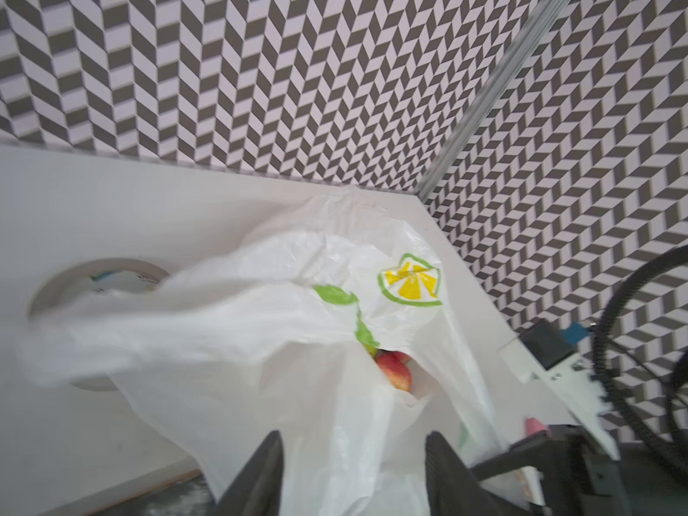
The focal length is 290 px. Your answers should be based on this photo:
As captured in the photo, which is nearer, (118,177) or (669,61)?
(118,177)

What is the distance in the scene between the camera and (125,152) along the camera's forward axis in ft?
1.401

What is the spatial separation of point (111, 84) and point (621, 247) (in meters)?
0.806

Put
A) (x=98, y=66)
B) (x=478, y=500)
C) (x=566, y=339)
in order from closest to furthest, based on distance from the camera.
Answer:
(x=478, y=500)
(x=566, y=339)
(x=98, y=66)

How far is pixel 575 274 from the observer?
554 millimetres

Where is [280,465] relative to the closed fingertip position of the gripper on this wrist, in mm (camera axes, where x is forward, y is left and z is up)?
(-9, 18, -1)

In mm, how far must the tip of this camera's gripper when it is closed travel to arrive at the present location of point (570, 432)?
212

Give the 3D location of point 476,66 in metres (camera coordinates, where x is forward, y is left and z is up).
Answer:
(0.594, -0.262, 0.353)

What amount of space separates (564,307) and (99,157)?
0.829m

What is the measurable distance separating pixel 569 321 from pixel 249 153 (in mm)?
676

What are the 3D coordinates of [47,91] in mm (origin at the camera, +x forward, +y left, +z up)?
(350, 349, 181)

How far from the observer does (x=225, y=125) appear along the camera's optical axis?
46.4 cm

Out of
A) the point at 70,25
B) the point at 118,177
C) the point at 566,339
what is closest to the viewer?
the point at 566,339

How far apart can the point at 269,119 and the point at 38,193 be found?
1.027 ft

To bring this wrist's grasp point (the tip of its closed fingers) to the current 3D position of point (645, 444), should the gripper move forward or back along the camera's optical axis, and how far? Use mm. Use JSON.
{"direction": "forward", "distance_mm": 86}

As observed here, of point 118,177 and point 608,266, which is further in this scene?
point 608,266

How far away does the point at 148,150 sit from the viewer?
0.440 meters

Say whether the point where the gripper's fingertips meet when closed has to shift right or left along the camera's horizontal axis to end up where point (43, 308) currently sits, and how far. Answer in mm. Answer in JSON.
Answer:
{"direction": "left", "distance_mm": 250}

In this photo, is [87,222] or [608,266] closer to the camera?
[87,222]

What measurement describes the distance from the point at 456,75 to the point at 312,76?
303 mm

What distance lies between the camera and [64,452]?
21.0 centimetres

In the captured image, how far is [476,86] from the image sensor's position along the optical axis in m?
0.629

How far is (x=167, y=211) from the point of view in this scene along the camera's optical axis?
0.396 meters

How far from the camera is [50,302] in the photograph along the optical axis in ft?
0.783

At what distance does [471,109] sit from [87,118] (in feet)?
2.281

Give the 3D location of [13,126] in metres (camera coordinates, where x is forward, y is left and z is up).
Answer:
(0.357, 0.399, 0.147)

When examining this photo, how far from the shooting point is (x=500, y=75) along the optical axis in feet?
2.030
